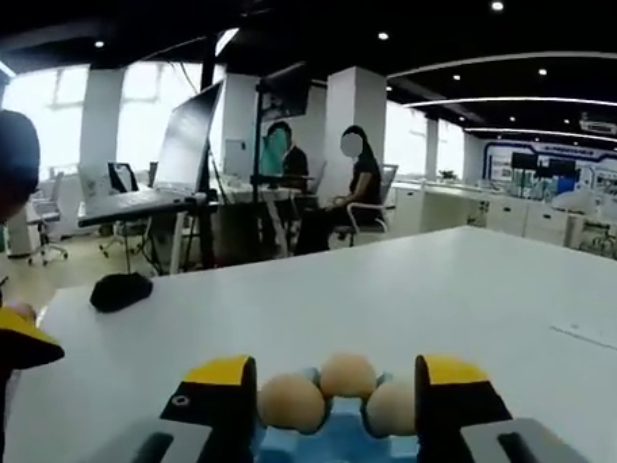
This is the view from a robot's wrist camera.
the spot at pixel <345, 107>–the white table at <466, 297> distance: 4.42 metres.
